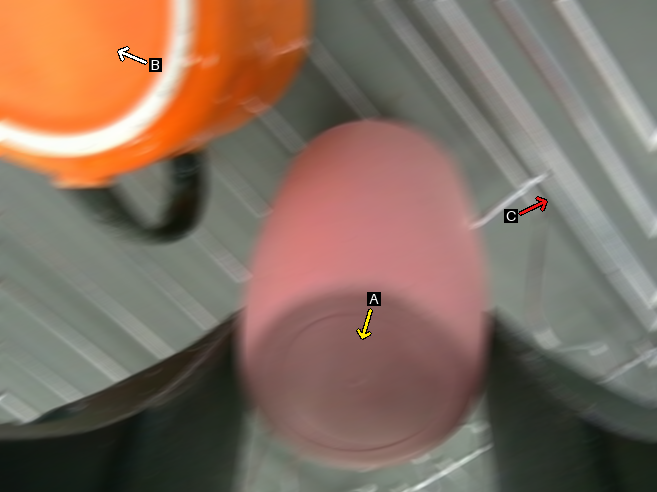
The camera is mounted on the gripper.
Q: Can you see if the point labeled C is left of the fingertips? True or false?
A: False
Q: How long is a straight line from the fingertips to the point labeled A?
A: About 4.7 cm
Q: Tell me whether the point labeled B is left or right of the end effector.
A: Left
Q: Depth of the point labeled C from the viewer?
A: About 23.0 cm
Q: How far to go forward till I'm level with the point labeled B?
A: About 1.8 cm
